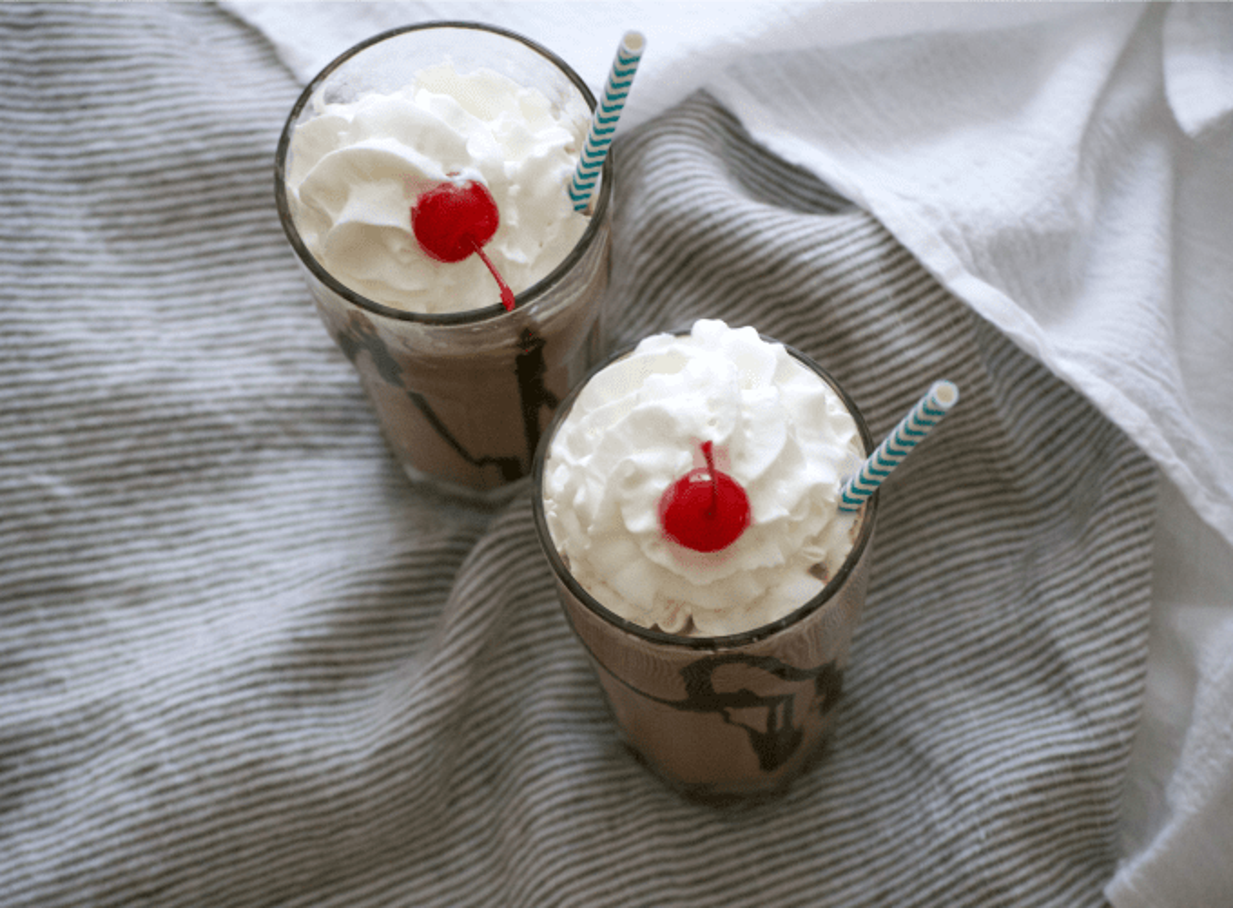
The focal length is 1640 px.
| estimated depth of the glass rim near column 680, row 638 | 383 mm |
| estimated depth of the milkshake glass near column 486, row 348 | 437 mm |
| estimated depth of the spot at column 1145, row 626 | 484 mm |
